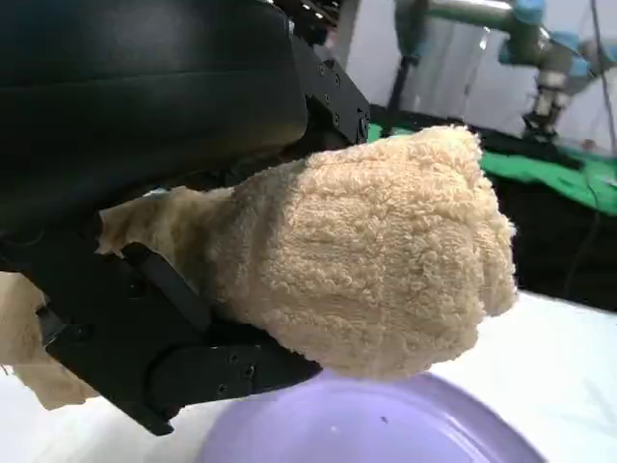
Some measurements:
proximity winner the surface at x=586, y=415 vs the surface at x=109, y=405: the surface at x=109, y=405
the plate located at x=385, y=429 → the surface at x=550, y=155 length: 105.3 centimetres
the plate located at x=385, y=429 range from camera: 23.9 centimetres
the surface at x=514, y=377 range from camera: 31.7 centimetres
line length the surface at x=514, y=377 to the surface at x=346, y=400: 16.1 centimetres
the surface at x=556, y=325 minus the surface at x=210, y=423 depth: 18.0 centimetres
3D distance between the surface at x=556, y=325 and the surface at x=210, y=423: 37.5 centimetres
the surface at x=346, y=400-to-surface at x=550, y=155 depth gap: 77.8 centimetres
